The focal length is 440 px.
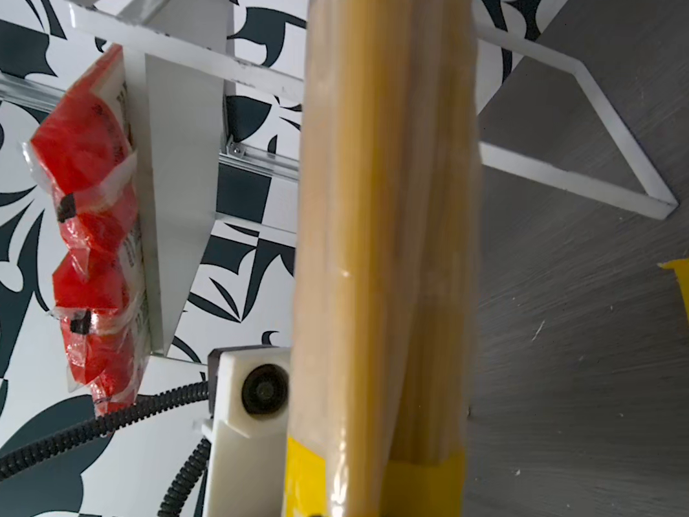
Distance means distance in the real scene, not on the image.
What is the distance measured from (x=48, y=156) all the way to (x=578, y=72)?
0.42 metres

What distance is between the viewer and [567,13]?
46.3 centimetres

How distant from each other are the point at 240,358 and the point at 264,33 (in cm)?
58.7

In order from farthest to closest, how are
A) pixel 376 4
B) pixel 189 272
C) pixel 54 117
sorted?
pixel 189 272, pixel 54 117, pixel 376 4

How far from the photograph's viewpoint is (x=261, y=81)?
0.23m

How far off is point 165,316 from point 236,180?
0.55 metres

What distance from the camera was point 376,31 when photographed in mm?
74

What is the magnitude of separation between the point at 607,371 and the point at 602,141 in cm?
17.8

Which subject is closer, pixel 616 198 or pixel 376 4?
pixel 376 4

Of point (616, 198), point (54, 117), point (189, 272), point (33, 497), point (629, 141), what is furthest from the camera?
point (33, 497)

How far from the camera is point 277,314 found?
83.9 cm

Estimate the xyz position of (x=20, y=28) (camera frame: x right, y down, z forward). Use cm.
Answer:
(-50.0, -33.2, 72.1)

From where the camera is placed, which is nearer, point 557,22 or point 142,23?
point 142,23

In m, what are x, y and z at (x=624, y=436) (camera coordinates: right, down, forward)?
(0.180, 0.107, 0.265)

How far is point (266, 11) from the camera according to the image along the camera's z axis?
617mm

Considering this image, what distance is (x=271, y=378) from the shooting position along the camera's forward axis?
17.6 cm

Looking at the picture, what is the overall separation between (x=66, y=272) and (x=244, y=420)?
155mm

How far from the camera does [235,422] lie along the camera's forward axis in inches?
6.59

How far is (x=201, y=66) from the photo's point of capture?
23.1cm

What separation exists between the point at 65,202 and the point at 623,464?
1.148ft

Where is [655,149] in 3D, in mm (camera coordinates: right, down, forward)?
(217, -70, 301)

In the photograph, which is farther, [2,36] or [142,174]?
[2,36]

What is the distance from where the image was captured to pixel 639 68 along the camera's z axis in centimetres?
33.6
